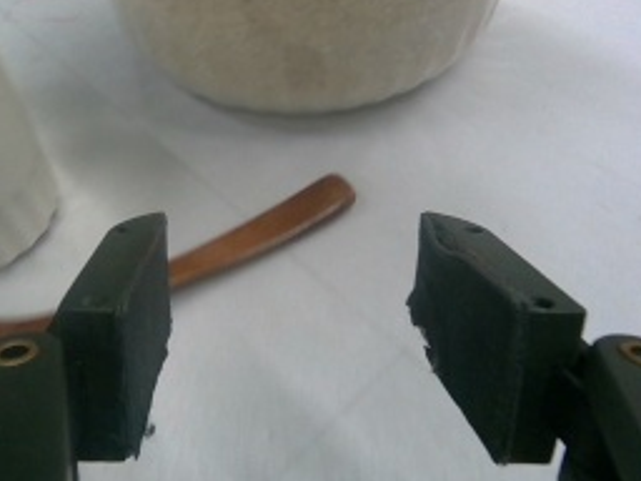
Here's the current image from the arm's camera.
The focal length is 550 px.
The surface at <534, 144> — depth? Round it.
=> That's 22 centimeters.
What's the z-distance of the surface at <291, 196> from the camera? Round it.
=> Depth: 20 centimeters.
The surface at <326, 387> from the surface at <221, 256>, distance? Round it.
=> Around 6 centimeters, point to point.
